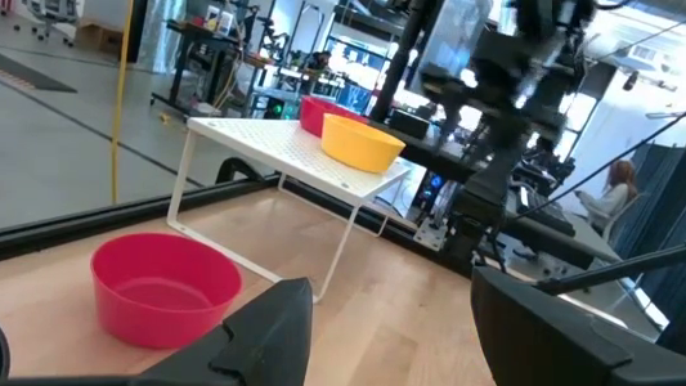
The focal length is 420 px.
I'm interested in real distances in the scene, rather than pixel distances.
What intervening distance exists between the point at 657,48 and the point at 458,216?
482.0 cm

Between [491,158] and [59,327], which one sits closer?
[59,327]

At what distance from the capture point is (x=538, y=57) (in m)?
0.454

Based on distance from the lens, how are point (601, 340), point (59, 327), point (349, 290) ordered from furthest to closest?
point (349, 290) → point (59, 327) → point (601, 340)

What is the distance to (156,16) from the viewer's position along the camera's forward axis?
4336 millimetres

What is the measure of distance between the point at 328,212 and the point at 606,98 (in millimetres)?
4686

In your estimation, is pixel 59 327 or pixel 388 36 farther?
pixel 388 36

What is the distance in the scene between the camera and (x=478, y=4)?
136.3cm

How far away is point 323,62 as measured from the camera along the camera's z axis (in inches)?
168.11

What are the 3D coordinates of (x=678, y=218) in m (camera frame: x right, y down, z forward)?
(3.360, 0.251, 4.061)

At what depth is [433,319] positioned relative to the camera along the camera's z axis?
1.721 ft

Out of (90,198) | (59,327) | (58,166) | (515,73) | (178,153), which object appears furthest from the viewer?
(178,153)

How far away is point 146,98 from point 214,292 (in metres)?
4.975

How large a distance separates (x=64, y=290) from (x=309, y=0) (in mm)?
4332

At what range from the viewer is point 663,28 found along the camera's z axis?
161.42 inches

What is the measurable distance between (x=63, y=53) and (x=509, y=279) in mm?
5771

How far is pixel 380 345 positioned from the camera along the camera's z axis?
1.411 ft

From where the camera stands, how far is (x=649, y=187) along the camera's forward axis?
4.537 metres

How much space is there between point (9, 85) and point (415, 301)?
13.281 feet

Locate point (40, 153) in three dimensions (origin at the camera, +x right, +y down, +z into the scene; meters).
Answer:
(-1.794, -0.231, 2.492)

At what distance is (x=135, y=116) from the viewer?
13.145 ft

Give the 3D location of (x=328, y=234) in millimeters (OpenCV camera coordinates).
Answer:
(-22, 67, 660)

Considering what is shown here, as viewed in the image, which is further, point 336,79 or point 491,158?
point 336,79
